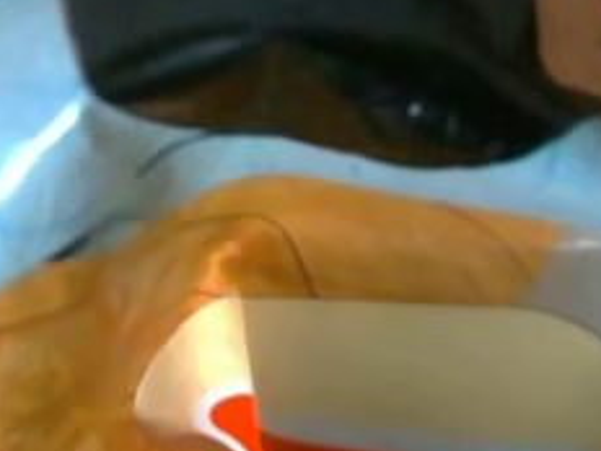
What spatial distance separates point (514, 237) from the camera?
2.19 inches

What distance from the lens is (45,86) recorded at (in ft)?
0.187

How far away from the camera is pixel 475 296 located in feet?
0.183

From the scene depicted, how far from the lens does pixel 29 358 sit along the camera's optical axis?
0.062 meters

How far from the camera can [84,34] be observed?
0.188ft

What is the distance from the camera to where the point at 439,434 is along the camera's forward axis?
55mm

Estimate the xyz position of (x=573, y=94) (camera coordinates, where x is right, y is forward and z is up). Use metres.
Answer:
(0.019, 0.057, 0.009)

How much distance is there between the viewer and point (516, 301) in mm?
55

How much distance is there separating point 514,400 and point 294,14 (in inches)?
1.13

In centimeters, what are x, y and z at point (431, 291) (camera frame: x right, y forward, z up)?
(0.9, 5.7, -0.5)

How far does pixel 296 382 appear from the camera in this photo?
5.9cm

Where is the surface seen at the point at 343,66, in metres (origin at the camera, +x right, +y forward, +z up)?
(0.003, 0.055, 0.010)

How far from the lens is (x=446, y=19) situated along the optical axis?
0.055 metres
